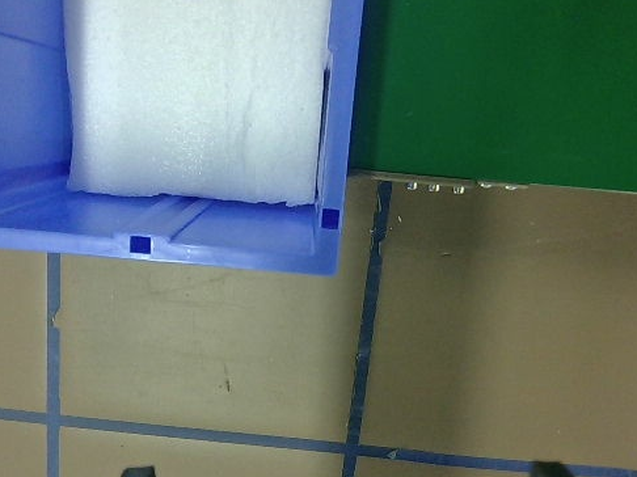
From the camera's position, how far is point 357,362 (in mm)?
466

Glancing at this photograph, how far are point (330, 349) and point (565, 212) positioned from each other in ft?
0.647

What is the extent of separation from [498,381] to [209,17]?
0.335 metres

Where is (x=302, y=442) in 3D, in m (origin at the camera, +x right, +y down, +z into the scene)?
(-0.013, 0.163, 0.479)

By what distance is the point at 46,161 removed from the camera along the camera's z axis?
1.257 ft

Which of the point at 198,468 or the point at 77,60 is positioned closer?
the point at 77,60

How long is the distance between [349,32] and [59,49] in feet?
0.679

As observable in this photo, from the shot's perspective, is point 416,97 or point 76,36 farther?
point 76,36

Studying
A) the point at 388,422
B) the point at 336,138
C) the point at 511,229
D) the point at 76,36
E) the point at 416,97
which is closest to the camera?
the point at 336,138

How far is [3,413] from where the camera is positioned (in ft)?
1.551

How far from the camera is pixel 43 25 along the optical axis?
1.192ft

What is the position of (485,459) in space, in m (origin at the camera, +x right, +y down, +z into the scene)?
(0.132, 0.175, 0.483)

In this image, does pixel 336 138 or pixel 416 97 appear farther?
pixel 416 97

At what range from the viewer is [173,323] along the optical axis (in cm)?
45.9

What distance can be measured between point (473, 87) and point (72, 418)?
1.265 ft

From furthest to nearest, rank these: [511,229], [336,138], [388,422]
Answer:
1. [388,422]
2. [511,229]
3. [336,138]

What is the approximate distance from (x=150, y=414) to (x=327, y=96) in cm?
29.7

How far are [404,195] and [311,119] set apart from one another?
92 millimetres

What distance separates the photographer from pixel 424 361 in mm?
466

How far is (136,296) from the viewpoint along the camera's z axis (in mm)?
454

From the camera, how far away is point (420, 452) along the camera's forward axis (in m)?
0.481

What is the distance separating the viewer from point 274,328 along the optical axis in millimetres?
460

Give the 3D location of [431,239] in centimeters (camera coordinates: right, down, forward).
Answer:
(8.2, 0.1, 44.8)
